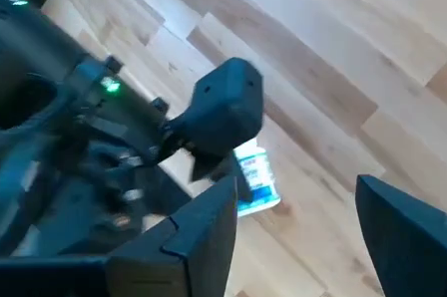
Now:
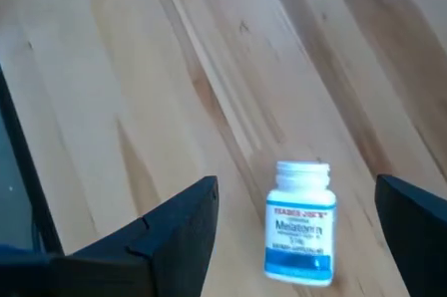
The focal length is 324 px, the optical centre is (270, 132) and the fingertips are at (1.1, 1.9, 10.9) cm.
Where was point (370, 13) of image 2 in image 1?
[248, 31]
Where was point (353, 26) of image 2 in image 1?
[239, 41]
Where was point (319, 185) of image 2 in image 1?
[254, 146]
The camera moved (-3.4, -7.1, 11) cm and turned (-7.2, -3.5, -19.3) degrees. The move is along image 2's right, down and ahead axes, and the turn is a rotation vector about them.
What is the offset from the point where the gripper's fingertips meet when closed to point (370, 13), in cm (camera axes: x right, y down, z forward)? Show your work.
Match in image 1: (248, 31)
Lens distortion: small
Corrected for the turn = (248, 31) rotated by (7.2, 3.5, 19.3) degrees = (310, -13)
Parallax in x = 310 - 370 = -60 px
Pixels from centre = 310 - 270 = 40 px
Depth = (focal length × move right - pixels from centre × move ahead) / parallax = (324 × (-3.4) - 40 × 11) / (-60) = (-1101.6 - 440) / (-60) = -1541.6 / (-60) = 25.7 cm
Right of the camera = (x - centre x) × depth / focal length = (370 - 270) × 25.7 / 324 = 7.9 cm
Down from the camera = (y - centre y) × depth / focal length = (13 - 132) × 25.7 / 324 = -9.4 cm
From the fingertips = (right, down, depth) - fingertips = (7.9, -9.4, 25.7) - (1.1, 1.9, 10.9) = (6.8, -11.3, 14.8) cm
Is that point where the fingertips would close? no
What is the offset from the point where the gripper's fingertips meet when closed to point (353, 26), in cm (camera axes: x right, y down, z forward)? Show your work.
Match in image 1: (239, 41)
Lens distortion: small
Corrected for the turn = (239, 41) rotated by (7.2, 3.5, 19.3) degrees = (298, -6)
Parallax in x = 298 - 353 = -55 px
Pixels from centre = 298 - 270 = 28 px
Depth = (focal length × move right - pixels from centre × move ahead) / parallax = (324 × (-3.4) - 28 × 11) / (-55) = (-1101.6 - 308) / (-55) = -1409.6 / (-55) = 25.6 cm
Right of the camera = (x - centre x) × depth / focal length = (353 - 270) × 25.6 / 324 = 6.6 cm
Down from the camera = (y - centre y) × depth / focal length = (26 - 132) × 25.6 / 324 = -8.4 cm
From the fingertips = (right, down, depth) - fingertips = (6.6, -8.4, 25.6) - (1.1, 1.9, 10.9) = (5.5, -10.3, 14.7) cm
Is that point where the fingertips would close? no
